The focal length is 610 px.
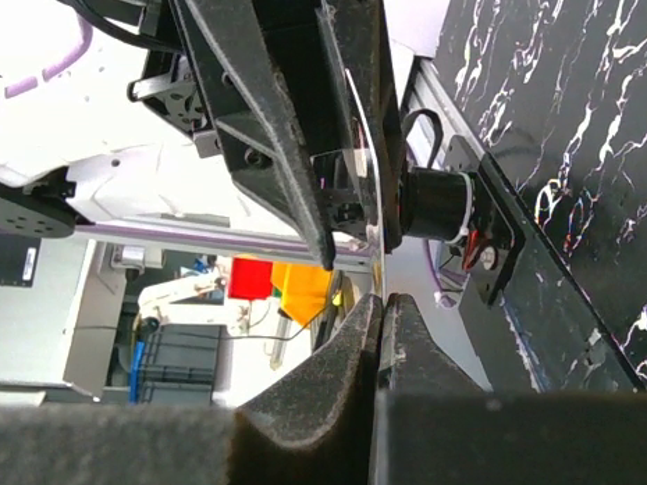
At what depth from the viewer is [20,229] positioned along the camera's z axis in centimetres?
52.1

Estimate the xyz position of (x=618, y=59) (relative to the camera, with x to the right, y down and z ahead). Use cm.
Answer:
(17.7, -11.1, 33.8)

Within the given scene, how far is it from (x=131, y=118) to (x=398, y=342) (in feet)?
1.038

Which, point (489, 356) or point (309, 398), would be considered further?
point (489, 356)

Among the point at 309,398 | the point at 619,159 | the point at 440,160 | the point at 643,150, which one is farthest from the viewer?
the point at 440,160

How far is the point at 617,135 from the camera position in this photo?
13.01 inches

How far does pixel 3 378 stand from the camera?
3136 mm

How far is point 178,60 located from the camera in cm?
34.6

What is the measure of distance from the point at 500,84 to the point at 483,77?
4.5 cm

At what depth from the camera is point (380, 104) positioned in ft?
0.600

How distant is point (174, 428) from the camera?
1.35 inches

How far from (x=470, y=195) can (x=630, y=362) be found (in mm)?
239

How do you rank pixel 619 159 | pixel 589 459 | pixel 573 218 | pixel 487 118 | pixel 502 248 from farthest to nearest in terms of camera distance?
pixel 487 118
pixel 502 248
pixel 573 218
pixel 619 159
pixel 589 459

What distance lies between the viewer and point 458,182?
1.678 ft

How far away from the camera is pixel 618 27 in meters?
0.342

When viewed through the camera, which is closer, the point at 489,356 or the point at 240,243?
the point at 489,356

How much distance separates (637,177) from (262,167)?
209 mm

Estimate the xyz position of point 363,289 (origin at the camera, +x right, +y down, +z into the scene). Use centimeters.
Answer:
(6.3, 7.0, 89.9)

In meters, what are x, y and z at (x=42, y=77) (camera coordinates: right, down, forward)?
(-0.177, -0.106, 0.412)

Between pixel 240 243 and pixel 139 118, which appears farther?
pixel 240 243

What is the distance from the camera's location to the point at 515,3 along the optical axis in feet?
1.644

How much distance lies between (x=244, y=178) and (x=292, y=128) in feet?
0.193

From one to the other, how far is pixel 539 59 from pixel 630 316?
23.3 centimetres
